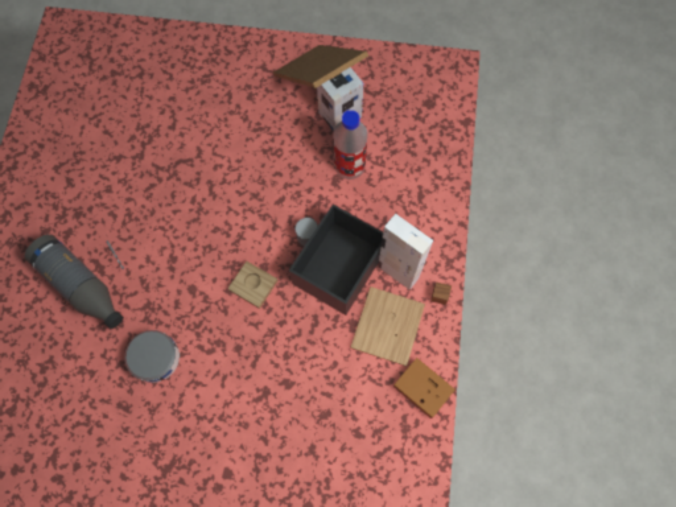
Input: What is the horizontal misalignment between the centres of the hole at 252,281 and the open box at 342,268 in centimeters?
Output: 15.6
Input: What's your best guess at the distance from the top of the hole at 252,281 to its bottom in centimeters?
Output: 1.3
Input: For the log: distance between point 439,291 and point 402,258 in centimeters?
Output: 12.0
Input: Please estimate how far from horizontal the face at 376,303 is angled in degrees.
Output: 0
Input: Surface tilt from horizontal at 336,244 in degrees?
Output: 0
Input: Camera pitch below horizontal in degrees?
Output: 71
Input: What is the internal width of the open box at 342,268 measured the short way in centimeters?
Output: 10.2
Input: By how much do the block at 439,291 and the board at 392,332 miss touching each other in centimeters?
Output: 1.2
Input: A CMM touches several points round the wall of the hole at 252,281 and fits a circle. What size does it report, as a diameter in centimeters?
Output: 3.0
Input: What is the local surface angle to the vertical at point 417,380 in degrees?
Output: 90
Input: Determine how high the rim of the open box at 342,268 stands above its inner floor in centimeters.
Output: 7.8
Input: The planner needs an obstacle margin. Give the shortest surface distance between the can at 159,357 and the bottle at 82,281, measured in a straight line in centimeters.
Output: 4.0
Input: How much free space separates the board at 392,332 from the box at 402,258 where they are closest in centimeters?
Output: 1.7
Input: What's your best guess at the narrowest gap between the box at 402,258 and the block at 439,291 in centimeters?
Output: 3.0
